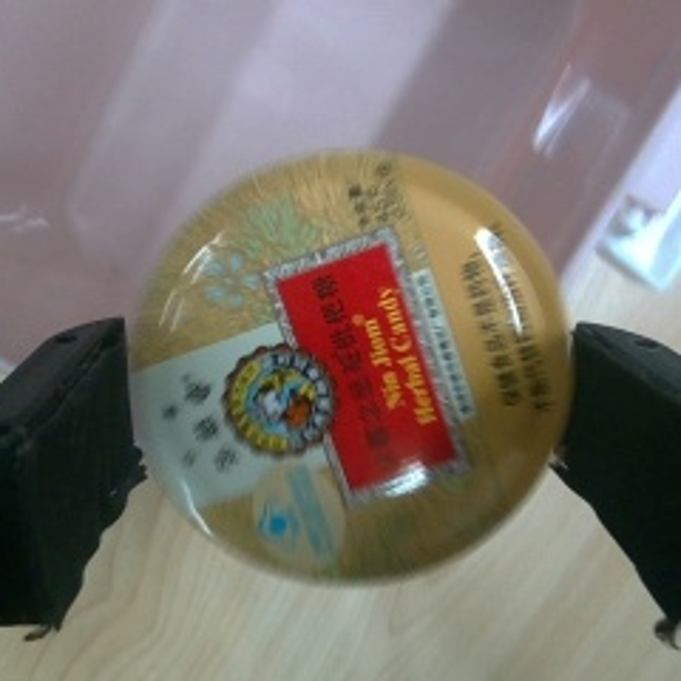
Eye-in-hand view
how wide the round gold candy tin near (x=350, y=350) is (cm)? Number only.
6.6
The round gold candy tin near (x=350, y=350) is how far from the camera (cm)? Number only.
9.2
